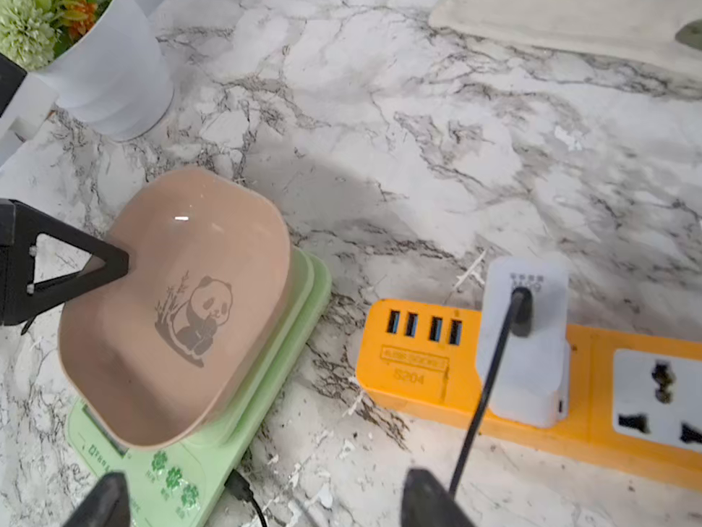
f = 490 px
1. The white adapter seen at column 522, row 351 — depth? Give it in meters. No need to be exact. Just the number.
0.20
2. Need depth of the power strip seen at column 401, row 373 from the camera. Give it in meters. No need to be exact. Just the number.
0.24
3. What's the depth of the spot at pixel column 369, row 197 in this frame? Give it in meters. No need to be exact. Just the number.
0.35
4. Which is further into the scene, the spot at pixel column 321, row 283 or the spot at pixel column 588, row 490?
spot at pixel column 321, row 283
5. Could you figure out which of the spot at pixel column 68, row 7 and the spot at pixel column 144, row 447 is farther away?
spot at pixel column 68, row 7
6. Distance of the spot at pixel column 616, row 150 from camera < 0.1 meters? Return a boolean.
false
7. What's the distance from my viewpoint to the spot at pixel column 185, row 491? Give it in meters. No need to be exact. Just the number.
0.27
